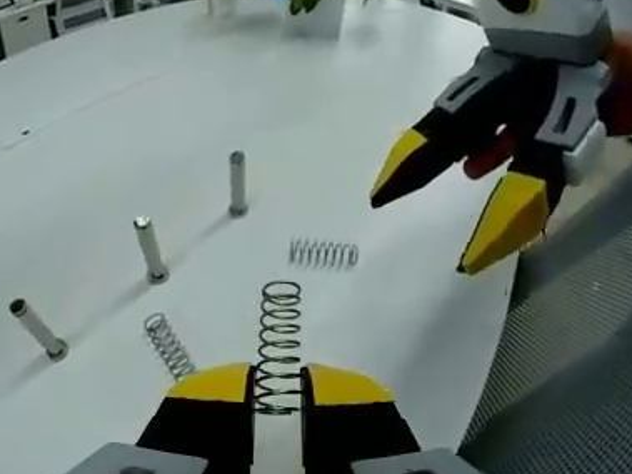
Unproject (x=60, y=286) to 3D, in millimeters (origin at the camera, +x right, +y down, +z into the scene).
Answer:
(-194, 43, 218)

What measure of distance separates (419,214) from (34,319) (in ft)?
1.05

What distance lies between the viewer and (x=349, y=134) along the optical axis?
1.365 ft

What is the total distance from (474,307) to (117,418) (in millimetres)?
263

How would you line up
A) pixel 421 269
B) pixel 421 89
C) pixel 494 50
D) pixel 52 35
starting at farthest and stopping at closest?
pixel 52 35 → pixel 421 89 → pixel 421 269 → pixel 494 50

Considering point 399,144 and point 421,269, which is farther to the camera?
point 421,269

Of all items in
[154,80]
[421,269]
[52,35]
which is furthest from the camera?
[52,35]

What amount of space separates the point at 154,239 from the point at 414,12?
155.8 cm

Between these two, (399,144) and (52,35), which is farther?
(52,35)

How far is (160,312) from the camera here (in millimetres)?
223

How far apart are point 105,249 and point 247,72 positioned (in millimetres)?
399

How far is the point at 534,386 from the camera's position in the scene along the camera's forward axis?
0.21 meters

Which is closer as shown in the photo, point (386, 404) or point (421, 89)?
point (386, 404)

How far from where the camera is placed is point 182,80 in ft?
1.59

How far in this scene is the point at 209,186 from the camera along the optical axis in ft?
1.05

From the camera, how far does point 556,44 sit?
13.3 cm

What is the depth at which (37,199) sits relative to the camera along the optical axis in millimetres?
274

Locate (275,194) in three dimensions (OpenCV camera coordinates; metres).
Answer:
(-0.037, -0.039, 0.321)

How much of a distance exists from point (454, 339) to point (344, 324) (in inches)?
3.27

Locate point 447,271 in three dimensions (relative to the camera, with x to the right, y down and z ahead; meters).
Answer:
(0.111, 0.030, 0.281)

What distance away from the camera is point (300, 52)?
63.1cm

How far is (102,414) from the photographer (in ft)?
0.54

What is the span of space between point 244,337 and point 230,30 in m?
0.76
